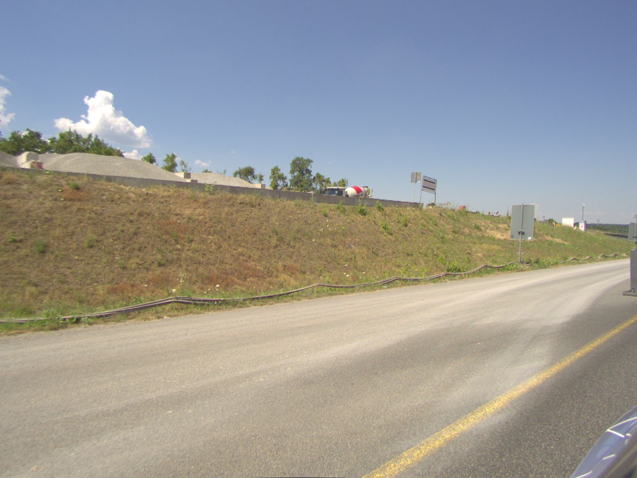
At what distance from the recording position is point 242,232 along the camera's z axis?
15100 mm

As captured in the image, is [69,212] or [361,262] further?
[361,262]

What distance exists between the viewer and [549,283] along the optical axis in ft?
43.3

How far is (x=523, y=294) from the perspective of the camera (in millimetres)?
10759

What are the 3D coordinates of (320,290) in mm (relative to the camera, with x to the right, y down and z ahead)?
(61, 1389, 11193)

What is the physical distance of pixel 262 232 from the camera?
15760mm

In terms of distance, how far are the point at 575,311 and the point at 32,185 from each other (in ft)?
49.3

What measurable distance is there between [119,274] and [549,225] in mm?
47657

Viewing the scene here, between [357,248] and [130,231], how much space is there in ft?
32.7

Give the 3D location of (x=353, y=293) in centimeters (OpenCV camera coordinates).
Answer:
(95, 145, 1093)

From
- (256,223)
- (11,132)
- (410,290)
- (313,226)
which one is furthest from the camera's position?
(11,132)

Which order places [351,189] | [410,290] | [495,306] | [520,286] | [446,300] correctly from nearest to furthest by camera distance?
[495,306]
[446,300]
[410,290]
[520,286]
[351,189]

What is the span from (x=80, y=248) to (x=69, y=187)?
324 cm

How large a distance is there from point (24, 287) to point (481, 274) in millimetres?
15914

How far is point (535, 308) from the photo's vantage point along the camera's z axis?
8.48 m

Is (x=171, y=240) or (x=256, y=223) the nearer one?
(x=171, y=240)

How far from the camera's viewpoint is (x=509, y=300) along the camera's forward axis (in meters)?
9.74

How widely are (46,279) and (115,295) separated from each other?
1641mm

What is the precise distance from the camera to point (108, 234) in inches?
462

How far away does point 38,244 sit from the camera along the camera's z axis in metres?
10.1

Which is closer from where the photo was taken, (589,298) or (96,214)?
(589,298)

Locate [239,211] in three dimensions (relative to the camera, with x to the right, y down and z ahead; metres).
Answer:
(-3.30, -1.10, 16.45)

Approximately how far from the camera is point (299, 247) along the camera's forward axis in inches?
628
